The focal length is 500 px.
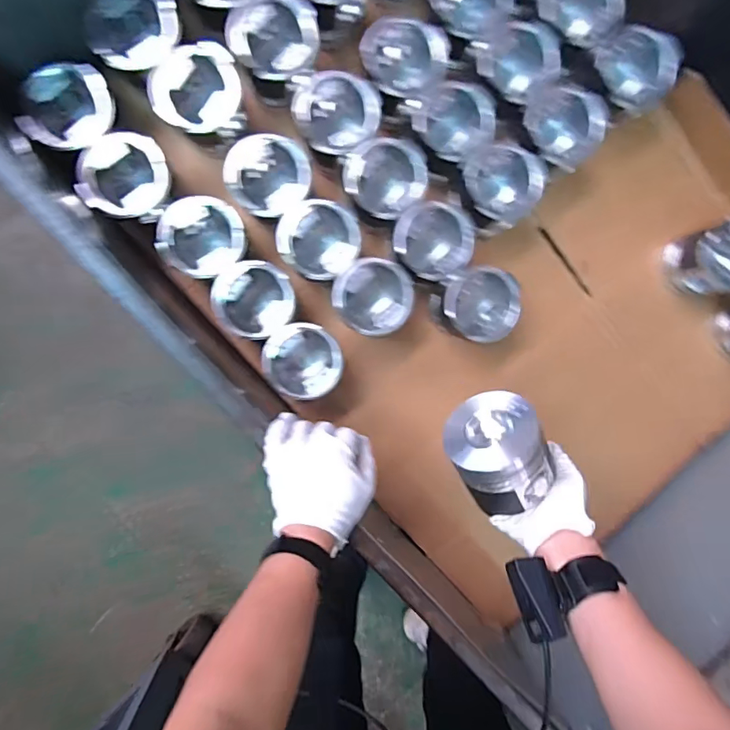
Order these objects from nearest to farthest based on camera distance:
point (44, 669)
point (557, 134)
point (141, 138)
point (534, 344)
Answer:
point (141, 138), point (557, 134), point (534, 344), point (44, 669)

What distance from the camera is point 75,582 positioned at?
4.035ft

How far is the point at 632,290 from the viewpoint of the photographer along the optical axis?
79.1 centimetres

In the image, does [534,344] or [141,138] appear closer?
[141,138]

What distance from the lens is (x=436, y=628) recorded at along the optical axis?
54.3 cm

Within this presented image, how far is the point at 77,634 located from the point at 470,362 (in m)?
1.22

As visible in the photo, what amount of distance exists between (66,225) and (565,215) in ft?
2.15

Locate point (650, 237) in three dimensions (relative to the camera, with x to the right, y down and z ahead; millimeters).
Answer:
(442, -196, 783)

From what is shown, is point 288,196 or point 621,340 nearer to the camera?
point 288,196

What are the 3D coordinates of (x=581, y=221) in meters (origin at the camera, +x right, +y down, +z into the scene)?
(0.329, -0.216, 0.772)

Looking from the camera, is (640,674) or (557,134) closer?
(640,674)

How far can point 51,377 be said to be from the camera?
1.27 meters

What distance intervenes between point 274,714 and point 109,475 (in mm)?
984

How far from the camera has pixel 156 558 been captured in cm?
116.1

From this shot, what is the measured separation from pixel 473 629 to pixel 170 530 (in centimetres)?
79.1

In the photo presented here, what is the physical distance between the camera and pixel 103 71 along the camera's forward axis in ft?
2.03

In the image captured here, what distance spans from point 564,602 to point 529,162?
1.741 feet

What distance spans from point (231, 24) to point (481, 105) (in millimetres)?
319

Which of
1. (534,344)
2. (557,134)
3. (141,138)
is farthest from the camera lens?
(534,344)

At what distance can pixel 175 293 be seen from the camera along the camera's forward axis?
0.75 m

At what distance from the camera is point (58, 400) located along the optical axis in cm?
127.8

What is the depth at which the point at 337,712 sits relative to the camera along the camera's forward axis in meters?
0.55

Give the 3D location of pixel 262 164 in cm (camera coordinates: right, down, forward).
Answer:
(-13.3, -25.9, 66.9)
